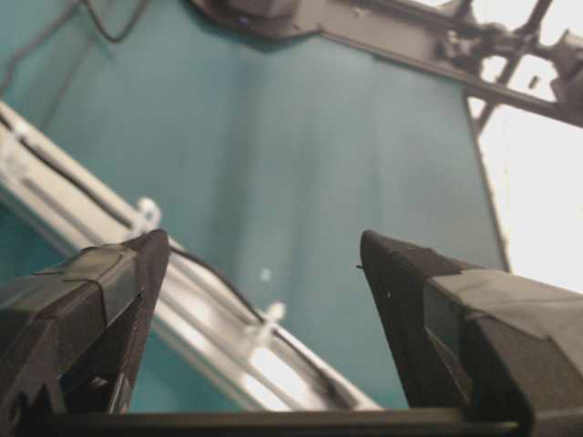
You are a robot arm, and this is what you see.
Operator: What is the direct line distance between the spot at pixel (57, 127) and the spot at pixel (126, 151)? Report lengths in cm. Use a full sentence.
Robot: The Euclidean distance from the spot at pixel (57, 127) to the spot at pixel (126, 151) measures 6.6 cm.
Operator: Can you tell how far the spot at pixel (342, 267) is from the camera? Report lengths in cm. Use a full sentence.
Robot: The camera is separated from the spot at pixel (342, 267) by 53.8 cm.
Operator: Of the spot at pixel (57, 127) and the spot at pixel (579, 254), which is a longer way from the camera? Use a full sentence.
Robot: Of the spot at pixel (57, 127) and the spot at pixel (579, 254), the camera is farther from the spot at pixel (579, 254).
